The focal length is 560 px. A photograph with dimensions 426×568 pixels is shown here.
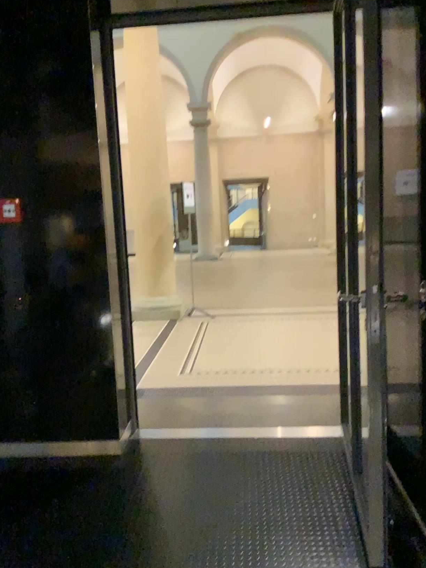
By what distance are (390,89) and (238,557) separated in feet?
7.29

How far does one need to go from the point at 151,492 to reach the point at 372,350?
1.48 m

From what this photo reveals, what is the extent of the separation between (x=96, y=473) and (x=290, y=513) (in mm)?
1110

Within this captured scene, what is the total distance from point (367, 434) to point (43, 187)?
214 cm

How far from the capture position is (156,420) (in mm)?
3862

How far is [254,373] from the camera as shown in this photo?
4.62 m

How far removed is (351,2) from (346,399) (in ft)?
6.95

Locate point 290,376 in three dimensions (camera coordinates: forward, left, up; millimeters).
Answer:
(4531, -627, -745)

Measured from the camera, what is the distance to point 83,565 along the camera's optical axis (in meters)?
2.35

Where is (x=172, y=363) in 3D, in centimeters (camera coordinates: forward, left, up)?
(494, 36, -70)

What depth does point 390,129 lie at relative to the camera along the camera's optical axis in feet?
8.61

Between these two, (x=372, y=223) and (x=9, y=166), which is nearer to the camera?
(x=372, y=223)

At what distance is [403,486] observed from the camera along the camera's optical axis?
2713mm

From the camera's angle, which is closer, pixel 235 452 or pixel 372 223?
pixel 372 223

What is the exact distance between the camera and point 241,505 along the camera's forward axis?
108 inches

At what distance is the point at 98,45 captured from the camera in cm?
305

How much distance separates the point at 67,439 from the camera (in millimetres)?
3346

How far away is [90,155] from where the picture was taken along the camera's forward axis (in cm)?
313

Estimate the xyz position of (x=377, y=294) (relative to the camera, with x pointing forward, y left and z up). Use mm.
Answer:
(2026, -593, -39)

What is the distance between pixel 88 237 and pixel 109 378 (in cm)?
83
